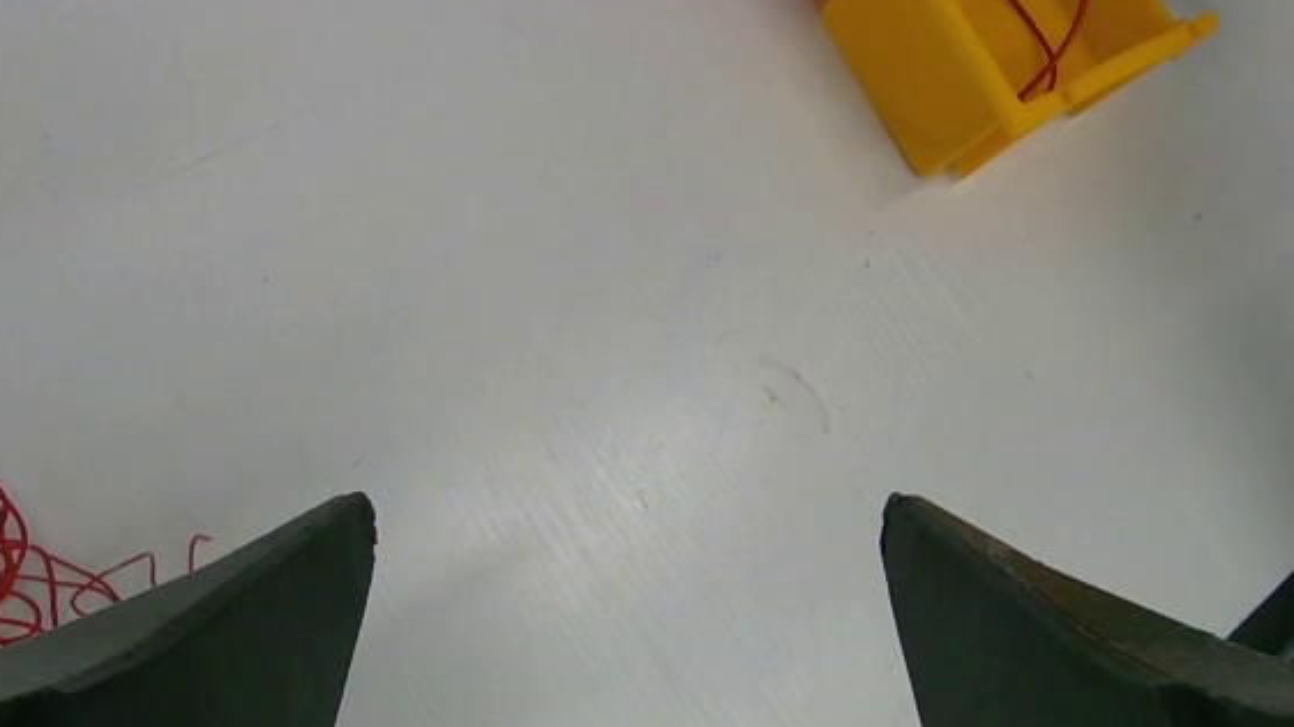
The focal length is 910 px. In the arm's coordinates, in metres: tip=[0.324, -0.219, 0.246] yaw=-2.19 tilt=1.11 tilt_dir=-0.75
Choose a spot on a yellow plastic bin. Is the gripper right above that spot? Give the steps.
Yellow plastic bin: pixel (939, 51)
Going straight down, the gripper lands at: (485, 568)
Gap right in the picture ≈ 0.187 m
Gap up in the picture ≈ 0.227 m
Picture right, in the arm's axes = (cos(yaw), sin(yaw)) = (cos(-2.19), sin(-2.19)) = (-0.580, -0.814)
Picture up, in the arm's axes = (-sin(yaw), cos(yaw)) = (0.814, -0.580)
Move = gap right · picture right + gap up · picture up = 0.187 · (-0.580, -0.814) + 0.227 · (0.814, -0.580) = (0.076, -0.284) m
Target = tip + move = (0.324, -0.219) + (0.076, -0.284) = (0.400, -0.503) m
Distance to move = √(0.076² + (-0.284)²) = 0.294 m
Lined up (within 0.02 m)? 0.294 ≥ 0.02, so no
